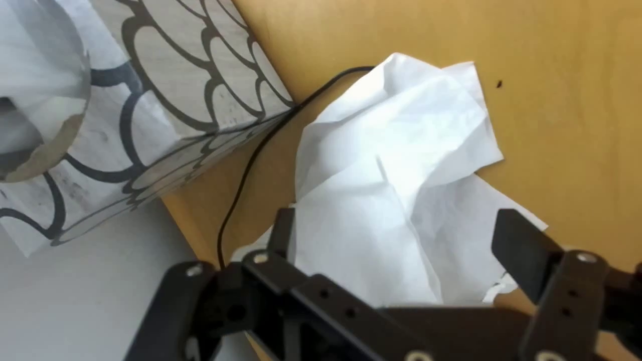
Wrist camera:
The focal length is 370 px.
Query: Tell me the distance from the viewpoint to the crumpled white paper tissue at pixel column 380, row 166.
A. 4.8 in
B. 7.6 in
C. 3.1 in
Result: B.
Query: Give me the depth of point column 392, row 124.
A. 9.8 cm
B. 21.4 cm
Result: B.
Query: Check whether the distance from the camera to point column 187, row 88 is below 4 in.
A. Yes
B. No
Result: B.
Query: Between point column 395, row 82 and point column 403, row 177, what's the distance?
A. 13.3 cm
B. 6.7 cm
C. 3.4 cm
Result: B.
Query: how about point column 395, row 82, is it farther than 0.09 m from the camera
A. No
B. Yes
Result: B.
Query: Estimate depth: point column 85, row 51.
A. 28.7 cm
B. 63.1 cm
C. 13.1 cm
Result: C.
